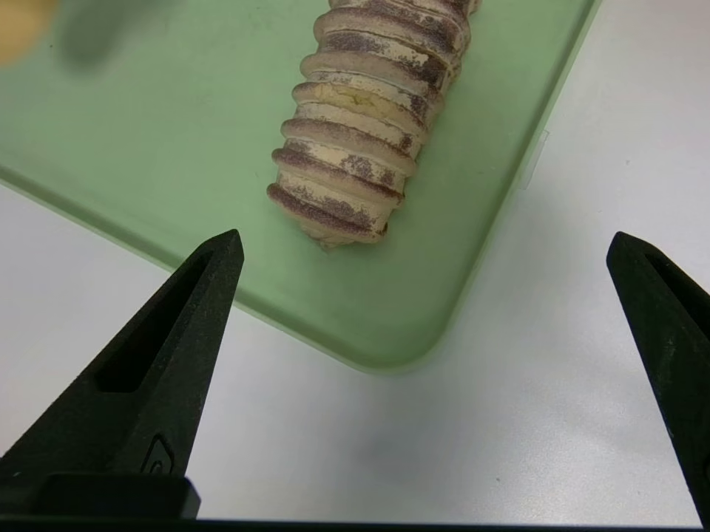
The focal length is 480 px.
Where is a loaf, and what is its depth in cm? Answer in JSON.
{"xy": [362, 126], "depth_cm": 20.3}
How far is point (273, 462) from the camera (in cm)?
23.7
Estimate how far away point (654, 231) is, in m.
0.215
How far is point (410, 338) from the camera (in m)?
0.230
